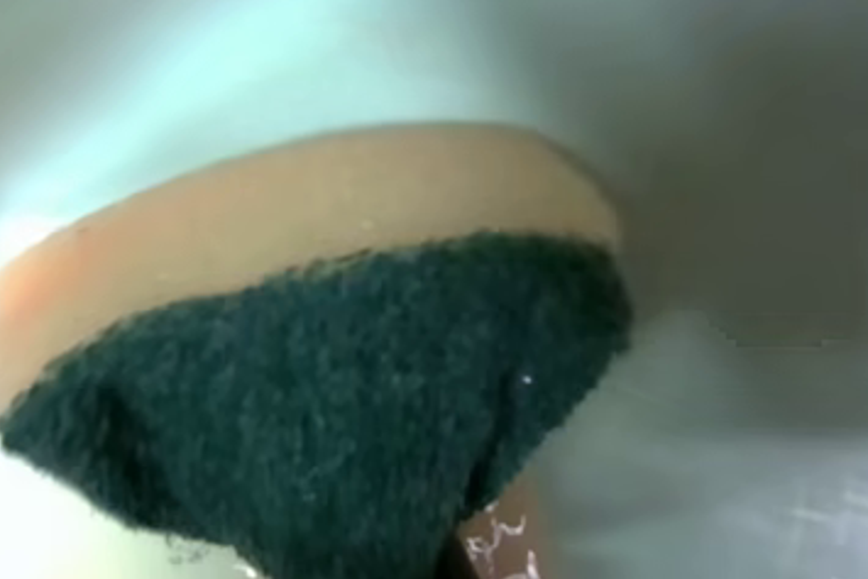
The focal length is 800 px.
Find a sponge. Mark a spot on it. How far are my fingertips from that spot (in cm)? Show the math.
Where the fingertips would meet: at (374, 563), depth ≈ 9.5 cm
Sponge: at (297, 345), depth ≈ 8.4 cm
Forward = object depth − fingertip depth = 8.4 − 9.5 = -1.1 cm
Right of the fingertips ≈ -0.8 cm
Down from the fingertips ≈ -2.7 cm
Distance = √(forward² + right² + down²) = √((-1.1)² + (-0.8)² + (-2.7)²) = 3.0 cm
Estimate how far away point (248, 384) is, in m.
0.085
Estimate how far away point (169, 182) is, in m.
0.090
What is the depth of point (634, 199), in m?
0.094
